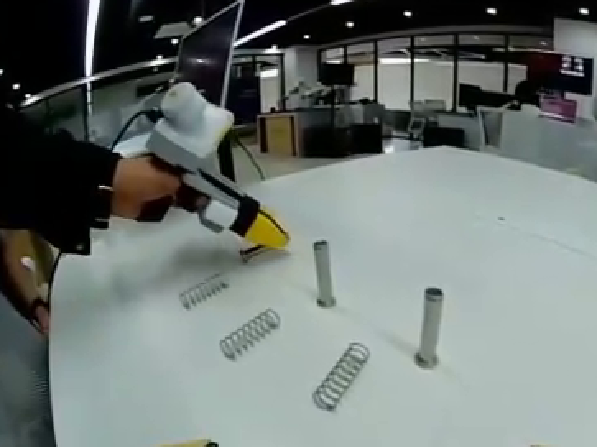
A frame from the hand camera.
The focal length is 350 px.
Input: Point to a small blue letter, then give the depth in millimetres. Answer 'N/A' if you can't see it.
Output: N/A
